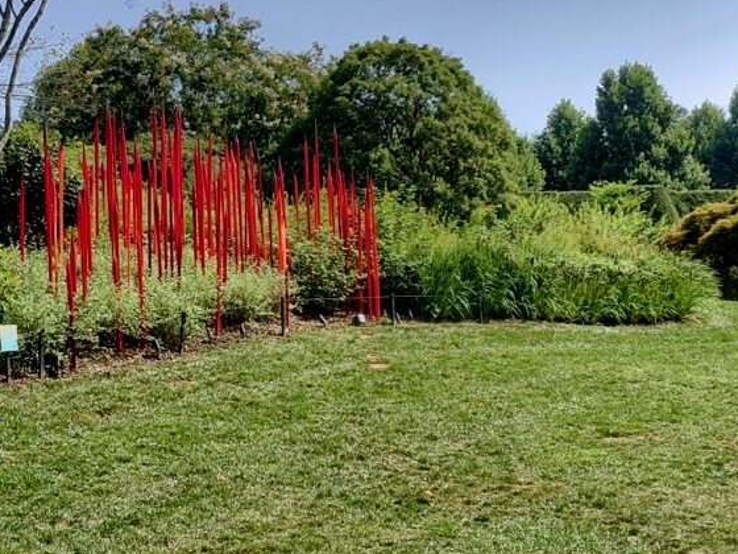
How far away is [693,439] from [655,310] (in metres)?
4.57

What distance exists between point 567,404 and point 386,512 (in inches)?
90.3

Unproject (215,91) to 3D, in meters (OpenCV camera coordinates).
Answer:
(-3.54, -4.26, 19.61)

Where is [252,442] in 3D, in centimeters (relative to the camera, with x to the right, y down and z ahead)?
(-64, 90, 462)

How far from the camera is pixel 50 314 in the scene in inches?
219

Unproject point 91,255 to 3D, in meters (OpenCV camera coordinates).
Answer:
(-2.17, -0.17, 6.59)

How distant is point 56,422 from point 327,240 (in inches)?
162

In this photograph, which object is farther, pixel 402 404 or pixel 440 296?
pixel 440 296

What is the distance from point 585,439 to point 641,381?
5.55 ft

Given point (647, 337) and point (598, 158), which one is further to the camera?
point (598, 158)

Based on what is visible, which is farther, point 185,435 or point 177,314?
point 177,314

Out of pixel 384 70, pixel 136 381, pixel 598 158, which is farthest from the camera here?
pixel 598 158

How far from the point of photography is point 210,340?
21.9 ft

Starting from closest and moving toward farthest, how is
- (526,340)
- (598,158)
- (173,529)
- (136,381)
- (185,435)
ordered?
(173,529), (185,435), (136,381), (526,340), (598,158)

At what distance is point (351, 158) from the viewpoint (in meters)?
13.9

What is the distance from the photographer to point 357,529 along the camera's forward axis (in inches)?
141

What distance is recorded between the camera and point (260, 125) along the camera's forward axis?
773 inches

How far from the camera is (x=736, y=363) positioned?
731 centimetres

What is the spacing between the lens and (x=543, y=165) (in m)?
36.3

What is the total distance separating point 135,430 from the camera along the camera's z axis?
4.63 m

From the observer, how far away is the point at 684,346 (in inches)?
314

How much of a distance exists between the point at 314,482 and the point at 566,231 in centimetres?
839

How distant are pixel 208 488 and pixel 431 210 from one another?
10420mm
